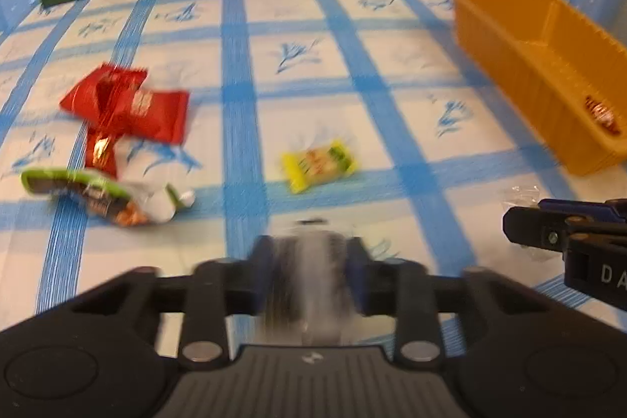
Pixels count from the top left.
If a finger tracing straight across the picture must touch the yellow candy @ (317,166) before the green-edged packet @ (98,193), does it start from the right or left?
right

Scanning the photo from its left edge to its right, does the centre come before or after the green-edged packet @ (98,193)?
after

